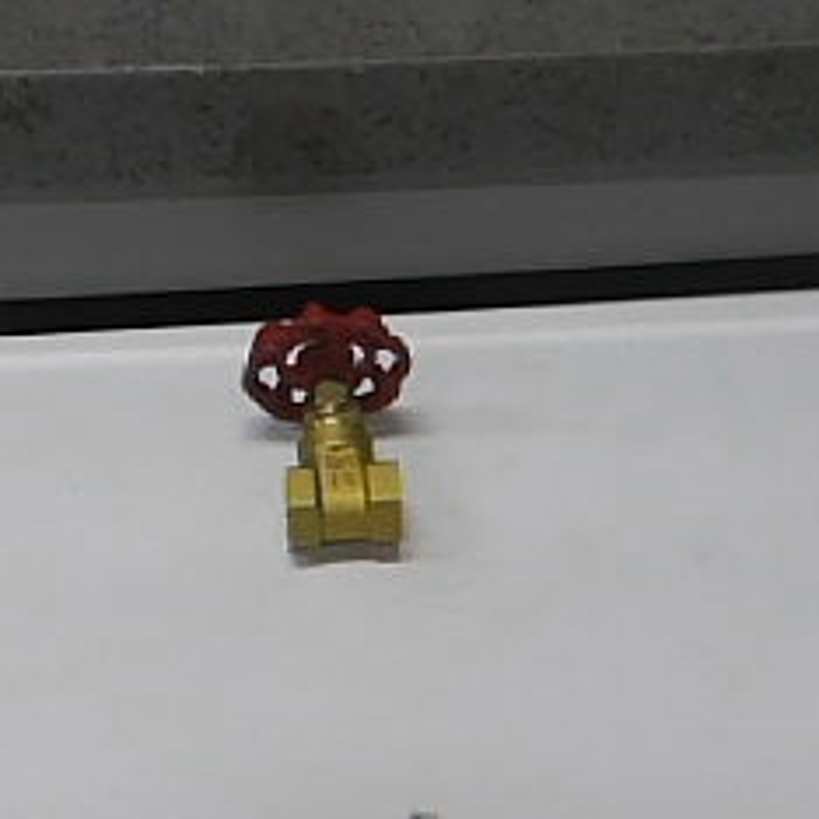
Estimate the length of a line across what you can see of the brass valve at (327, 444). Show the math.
True size ≈ 7.4 cm
Edge pixels: (327, 309), (327, 544)
Apparent size = 544 - 309 = 235 px
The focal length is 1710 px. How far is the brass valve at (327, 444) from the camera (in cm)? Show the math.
Distance = focal length × true size / apparent size = 1710 × 7.4 / 235 = 53.8 cm
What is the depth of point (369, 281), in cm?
59.8
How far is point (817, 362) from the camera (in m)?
0.578
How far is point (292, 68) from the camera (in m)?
0.529
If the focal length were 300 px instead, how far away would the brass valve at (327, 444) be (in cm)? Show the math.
Distance = focal length × true size / apparent size = 300 × 7.4 / 235 = 9.4 cm
